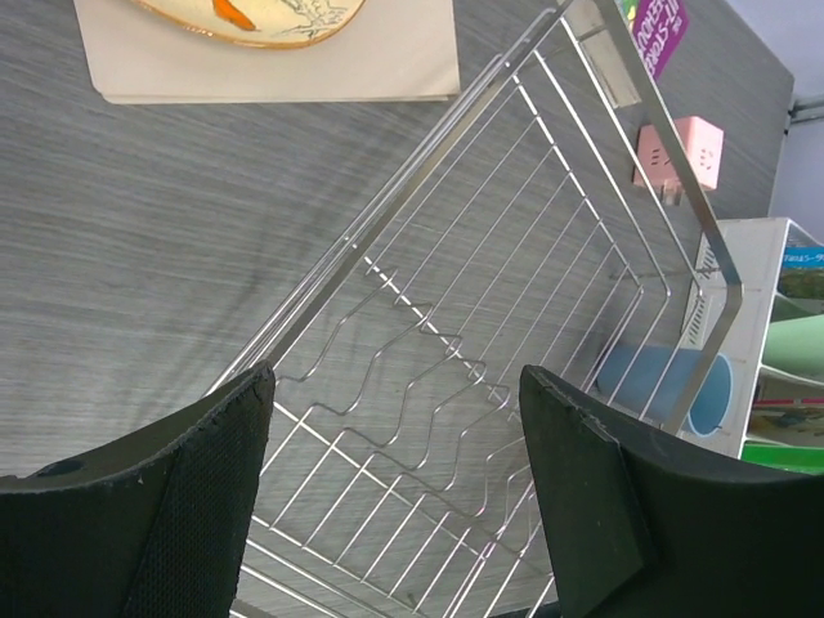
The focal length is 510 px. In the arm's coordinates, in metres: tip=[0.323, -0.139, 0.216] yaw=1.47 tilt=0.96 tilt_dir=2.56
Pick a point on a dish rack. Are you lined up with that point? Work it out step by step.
Dish rack: pixel (496, 260)
Spot straight below the gripper: (228, 322)
Offset right in the picture ≈ 0.221 m
Offset up in the picture ≈ 0.042 m
Picture right, in the arm's axes = (cos(yaw), sin(yaw)) = (cos(1.47), sin(1.47)) = (0.101, 0.995)
Picture up, in the arm's axes = (-sin(yaw), cos(yaw)) = (-0.995, 0.101)
Move = offset right × picture right + offset up × picture up = 0.221 × (0.101, 0.995) + 0.042 × (-0.995, 0.101) = (-0.019, 0.224) m
New position = tip + move = (0.323, -0.139) + (-0.019, 0.224) = (0.304, 0.085) m
Length of the move = √((-0.019)² + 0.224²) = 0.225 m
Lined up (within 0.02 m)? 0.225 ≥ 0.02, so no
